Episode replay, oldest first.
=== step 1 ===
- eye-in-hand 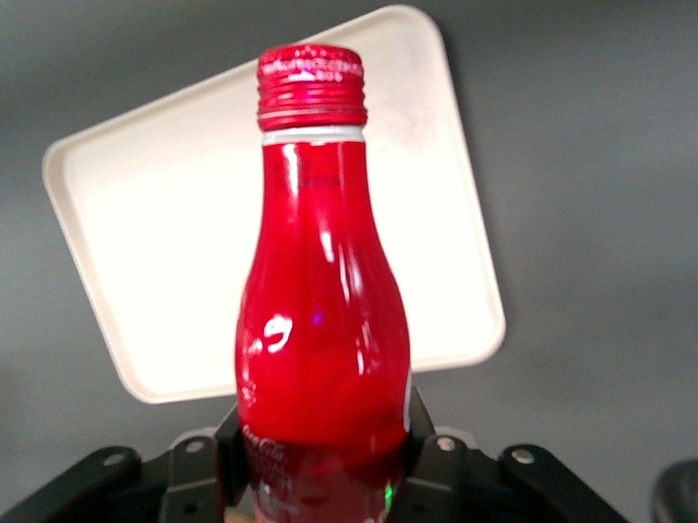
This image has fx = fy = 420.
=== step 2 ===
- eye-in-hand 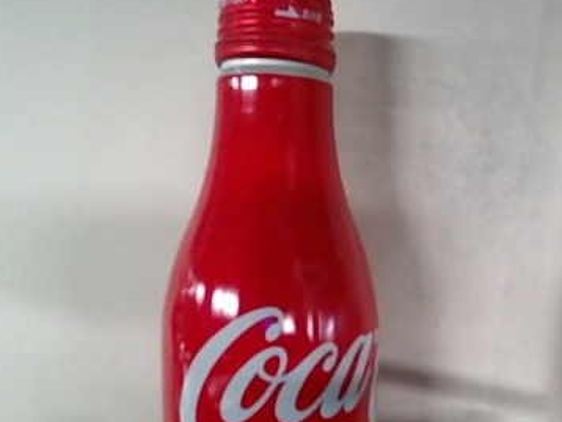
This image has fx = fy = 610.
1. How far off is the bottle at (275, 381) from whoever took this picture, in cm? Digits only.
12.5
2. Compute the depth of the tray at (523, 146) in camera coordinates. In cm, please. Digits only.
16.4
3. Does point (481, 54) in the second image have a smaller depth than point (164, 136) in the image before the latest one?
yep
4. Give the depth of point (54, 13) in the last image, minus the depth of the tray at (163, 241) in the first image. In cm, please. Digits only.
-17.1
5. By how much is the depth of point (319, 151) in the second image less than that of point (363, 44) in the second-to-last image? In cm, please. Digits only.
16.8
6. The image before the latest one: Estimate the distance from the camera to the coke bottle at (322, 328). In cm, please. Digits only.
10.5
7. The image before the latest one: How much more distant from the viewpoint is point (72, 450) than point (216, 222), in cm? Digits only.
11.3
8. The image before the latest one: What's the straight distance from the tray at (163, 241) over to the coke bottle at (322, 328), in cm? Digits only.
32.6
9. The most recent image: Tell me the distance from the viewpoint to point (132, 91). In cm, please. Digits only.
20.3
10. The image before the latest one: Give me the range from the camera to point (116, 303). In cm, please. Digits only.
41.3
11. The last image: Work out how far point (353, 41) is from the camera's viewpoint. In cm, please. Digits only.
17.9
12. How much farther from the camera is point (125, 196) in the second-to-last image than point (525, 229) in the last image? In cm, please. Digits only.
21.8
